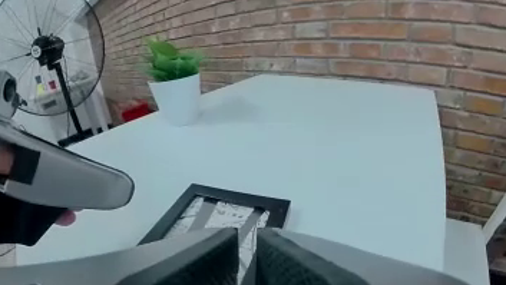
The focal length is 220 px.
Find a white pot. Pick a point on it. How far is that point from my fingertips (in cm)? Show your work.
Where the fingertips would meet: pixel (233, 226), depth ≈ 10.7 cm
White pot: pixel (179, 96), depth ≈ 41.5 cm
Ahead = object depth - fingertip depth = 41.5 - 10.7 = 30.8 cm
Right of the fingertips ≈ -12.4 cm
Down from the fingertips ≈ -10.8 cm
Distance = √(ahead² + right² + down²) = √(30.8² + (-12.4)² + (-10.8)²) = 34.9 cm
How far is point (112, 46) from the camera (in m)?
1.76
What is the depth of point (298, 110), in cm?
45.1
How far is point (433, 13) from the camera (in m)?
0.43
